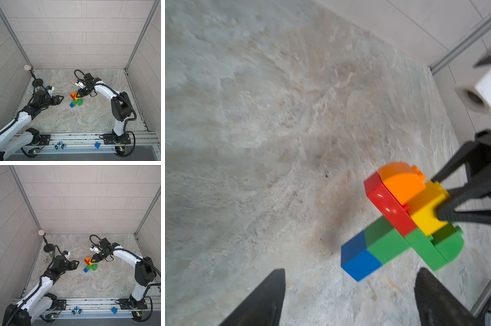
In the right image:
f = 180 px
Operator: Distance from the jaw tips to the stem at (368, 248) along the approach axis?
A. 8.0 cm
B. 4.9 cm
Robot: A
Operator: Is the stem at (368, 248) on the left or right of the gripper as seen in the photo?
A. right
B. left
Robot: A
